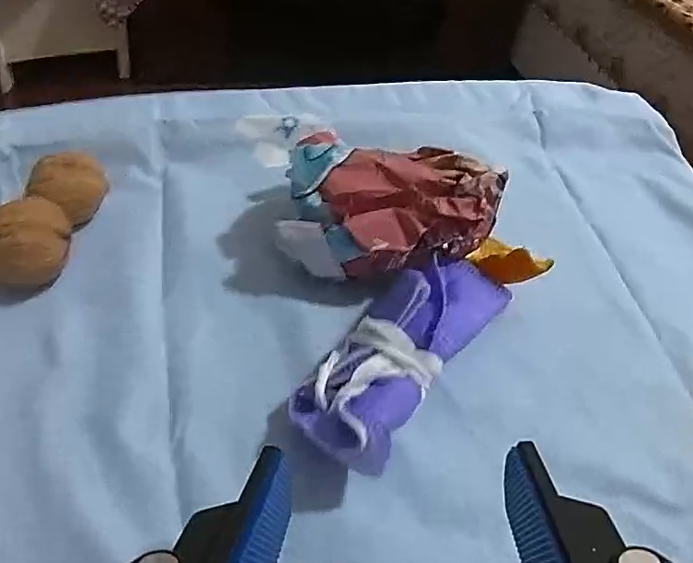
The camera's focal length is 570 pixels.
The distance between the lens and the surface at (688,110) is 29 in.
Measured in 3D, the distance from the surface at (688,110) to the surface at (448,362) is 30 in.
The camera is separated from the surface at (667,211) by 11 in.
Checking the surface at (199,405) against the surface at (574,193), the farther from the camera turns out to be the surface at (574,193).
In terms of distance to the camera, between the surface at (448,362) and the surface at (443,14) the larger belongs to the surface at (443,14).
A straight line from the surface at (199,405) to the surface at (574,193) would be 9 in long.
